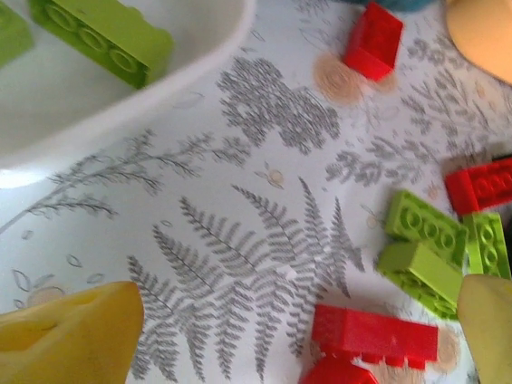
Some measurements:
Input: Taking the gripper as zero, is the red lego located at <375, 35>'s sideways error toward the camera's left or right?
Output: right
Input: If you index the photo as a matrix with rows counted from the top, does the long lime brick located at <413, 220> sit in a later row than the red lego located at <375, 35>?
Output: yes
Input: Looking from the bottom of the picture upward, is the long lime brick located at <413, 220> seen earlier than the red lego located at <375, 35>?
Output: yes
